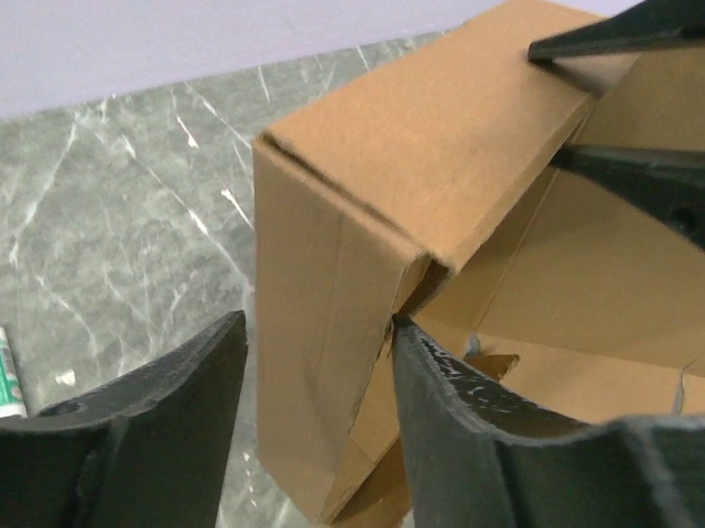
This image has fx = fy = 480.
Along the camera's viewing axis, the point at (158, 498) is 0.072 m out.
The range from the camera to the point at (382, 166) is 0.131 m.
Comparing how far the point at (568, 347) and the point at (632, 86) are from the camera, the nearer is the point at (632, 86).
